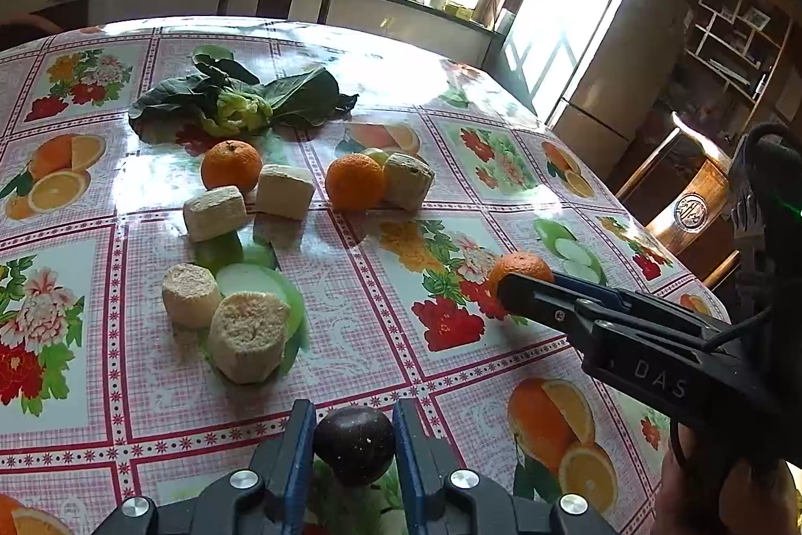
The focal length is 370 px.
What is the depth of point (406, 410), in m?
0.113
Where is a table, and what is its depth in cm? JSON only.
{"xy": [144, 401], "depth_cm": 11.9}
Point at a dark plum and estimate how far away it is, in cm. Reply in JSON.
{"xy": [355, 443], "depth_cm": 10.9}
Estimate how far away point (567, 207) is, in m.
0.297
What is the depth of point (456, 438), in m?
0.145
